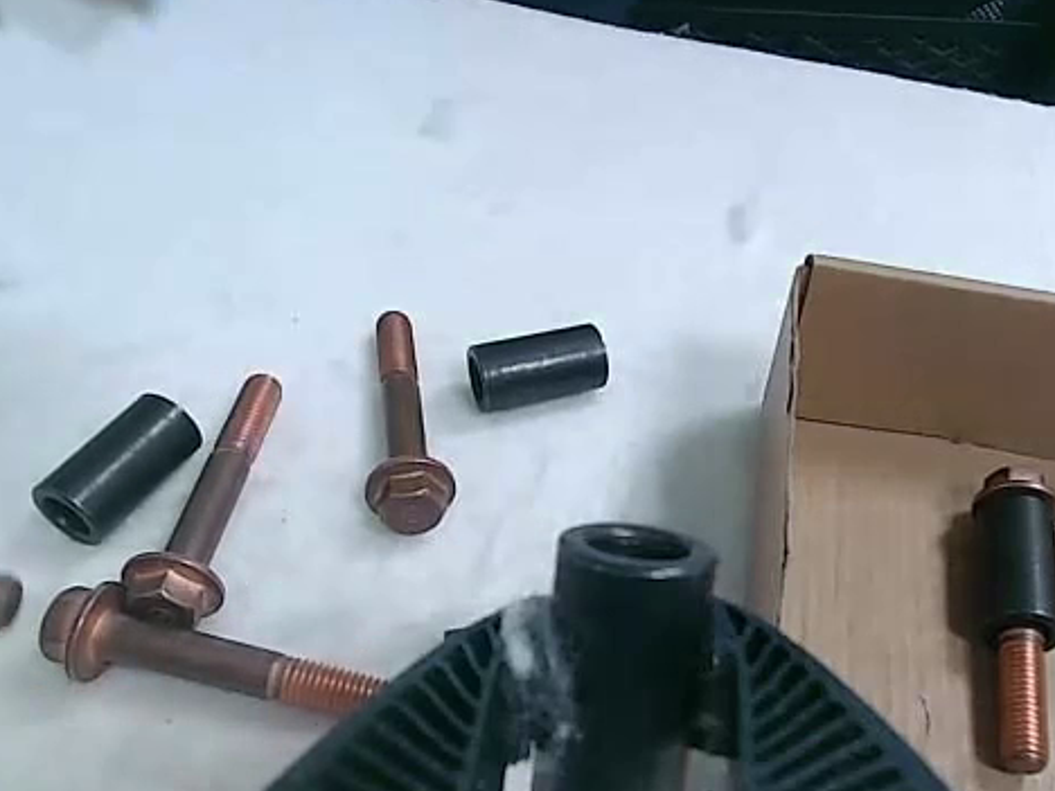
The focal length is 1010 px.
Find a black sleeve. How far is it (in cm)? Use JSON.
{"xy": [535, 368], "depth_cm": 26.5}
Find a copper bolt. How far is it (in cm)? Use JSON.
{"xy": [400, 415], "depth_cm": 25.5}
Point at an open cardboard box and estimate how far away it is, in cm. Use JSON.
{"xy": [1049, 348], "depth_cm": 25.3}
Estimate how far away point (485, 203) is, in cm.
34.4
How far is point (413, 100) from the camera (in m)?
0.386
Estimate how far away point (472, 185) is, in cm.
35.1
